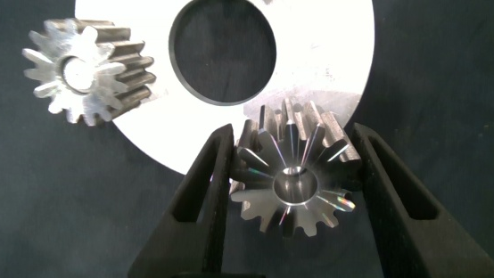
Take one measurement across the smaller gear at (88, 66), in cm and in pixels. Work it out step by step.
True span ≈ 4.0 cm
Opposite edges: (85, 121), (92, 20)
Span in the image = sqrt((92 - 85)^2 + (121 - 20)^2) = 101 px
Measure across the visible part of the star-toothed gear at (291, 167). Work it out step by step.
True span ≈ 4.0 cm
Opposite edges: (234, 160), (346, 174)
Span in the image = sqrt((346 - 234)^2 + (174 - 160)^2) = 113 px
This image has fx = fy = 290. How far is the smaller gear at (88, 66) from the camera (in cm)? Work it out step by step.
Depth = focal length * true span / span in the image = 290 * 4.0 / 101 = 11.5 cm
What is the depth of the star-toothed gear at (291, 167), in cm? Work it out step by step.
Depth = focal length * true span / span in the image = 290 * 4.0 / 113 = 10.3 cm
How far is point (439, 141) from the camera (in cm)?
15.0
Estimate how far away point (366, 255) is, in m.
0.179
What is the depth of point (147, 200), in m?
0.176
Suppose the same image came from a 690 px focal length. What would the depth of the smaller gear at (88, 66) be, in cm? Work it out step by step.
Depth = focal length * true span / span in the image = 690 * 4.0 / 101 = 27.3 cm
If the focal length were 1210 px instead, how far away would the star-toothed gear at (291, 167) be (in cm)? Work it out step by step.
Depth = focal length * true span / span in the image = 1210 * 4.0 / 113 = 42.8 cm
